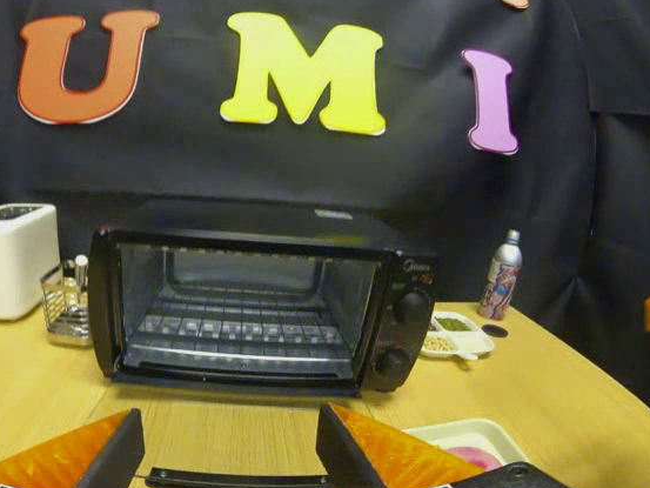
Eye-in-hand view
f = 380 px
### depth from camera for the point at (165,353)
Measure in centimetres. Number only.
34.6

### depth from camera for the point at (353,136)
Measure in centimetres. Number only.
71.1

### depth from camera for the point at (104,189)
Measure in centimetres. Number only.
60.1

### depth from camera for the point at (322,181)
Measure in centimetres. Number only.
71.1

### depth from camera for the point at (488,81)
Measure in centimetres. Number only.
74.5

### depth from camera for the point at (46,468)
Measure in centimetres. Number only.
6.8

